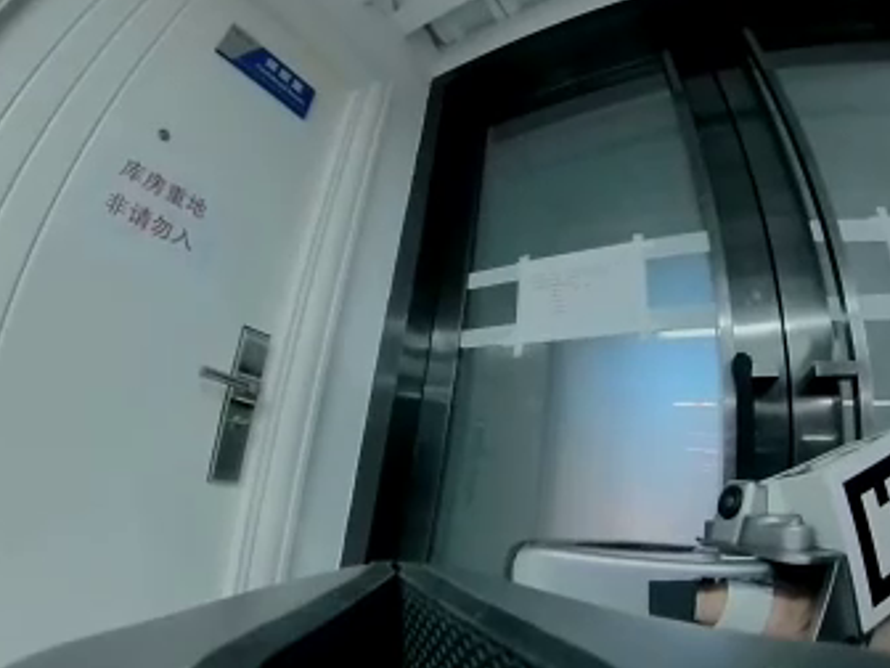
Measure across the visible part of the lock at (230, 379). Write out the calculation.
Real size ≈ 31.3 cm
Endpoints: (209, 472), (243, 328)
Apparent size = √((243 - 209)² + (472 - 328)²) = 148 px
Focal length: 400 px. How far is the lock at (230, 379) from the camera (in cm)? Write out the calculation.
Distance = focal length · real size / apparent size = 400 · 31.3 / 148 = 84.6 cm
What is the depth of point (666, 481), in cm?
70.4
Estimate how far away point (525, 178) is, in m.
1.173
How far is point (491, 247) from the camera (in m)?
1.171
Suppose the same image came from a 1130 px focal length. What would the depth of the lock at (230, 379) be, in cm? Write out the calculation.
Distance = focal length · real size / apparent size = 1130 · 31.3 / 148 = 239.0 cm
